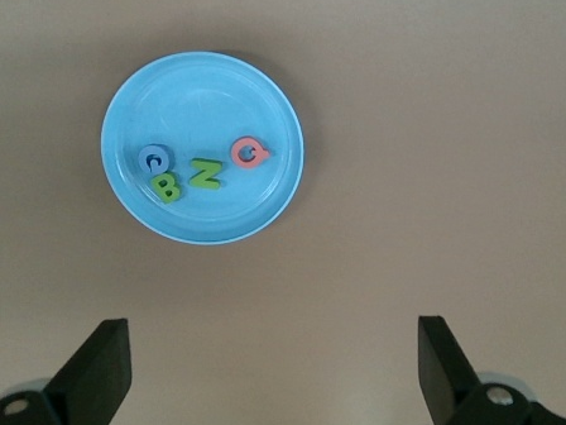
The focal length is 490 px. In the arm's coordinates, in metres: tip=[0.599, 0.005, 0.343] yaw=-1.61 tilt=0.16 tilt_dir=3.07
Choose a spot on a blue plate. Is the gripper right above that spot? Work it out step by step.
Blue plate: pixel (186, 106)
Spot straight below the gripper: (292, 119)
Offset right in the picture ≈ -0.106 m
Offset up in the picture ≈ 0.010 m
Picture right, in the arm's axes = (cos(yaw), sin(yaw)) = (cos(-1.61), sin(-1.61)) = (-0.039, -0.999)
Picture up, in the arm's axes = (-sin(yaw), cos(yaw)) = (0.999, -0.039)
Move = offset right × picture right + offset up × picture up = -0.106 × (-0.039, -0.999) + 0.010 × (0.999, -0.039) = (0.014, 0.106) m
Target = tip + move = (0.599, 0.005) + (0.014, 0.106) = (0.613, 0.111) m
Distance to move = √(0.014² + 0.106²) = 0.107 m
Lined up (within 0.02 m)? 0.107 ≥ 0.02, so no
